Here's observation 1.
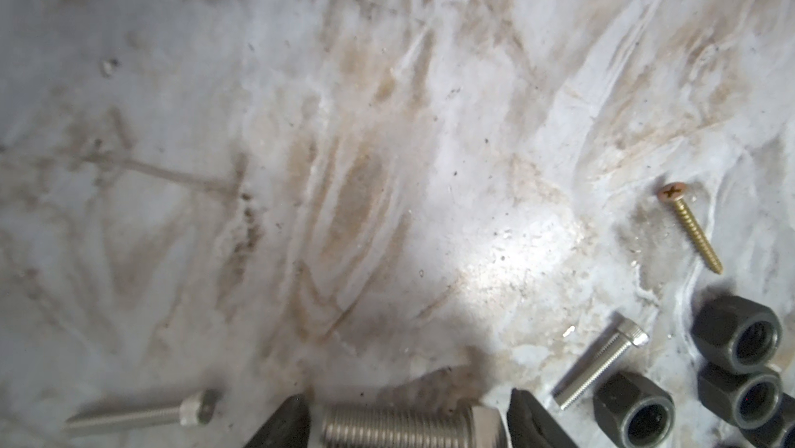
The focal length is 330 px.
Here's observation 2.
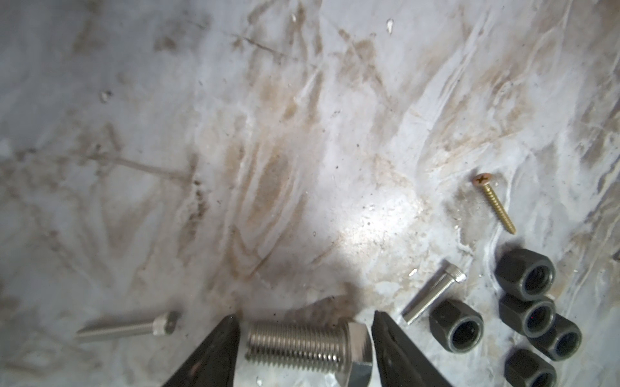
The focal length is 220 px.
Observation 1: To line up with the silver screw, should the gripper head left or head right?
Right

